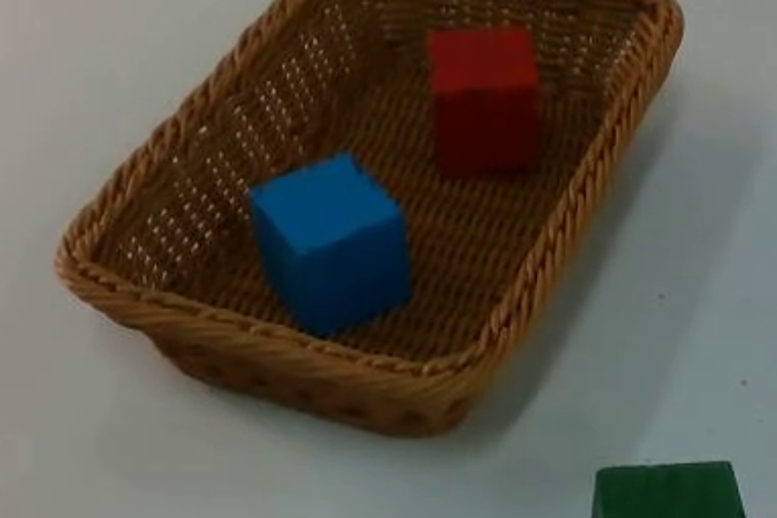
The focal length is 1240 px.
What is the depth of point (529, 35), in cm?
64.5
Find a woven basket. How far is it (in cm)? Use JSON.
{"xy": [322, 80], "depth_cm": 63.8}
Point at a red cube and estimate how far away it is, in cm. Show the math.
Location: (485, 82)
Endpoints: (482, 30), (490, 174)
Size in pixels = sqrt((490 - 482)^2 + (174 - 30)^2) = 144 px
True size: about 6.7 cm
Distance = focal length * true size / size in pixels = 1240 * 6.7 / 144 = 57.7 cm
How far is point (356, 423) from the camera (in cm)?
51.2
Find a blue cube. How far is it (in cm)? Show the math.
Location: (332, 232)
Endpoints: (304, 169), (365, 320)
Size in pixels = sqrt((365 - 304)^2 + (320 - 169)^2) = 163 px
True size: about 6.9 cm
Distance = focal length * true size / size in pixels = 1240 * 6.9 / 163 = 52.5 cm
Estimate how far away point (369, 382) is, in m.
0.452
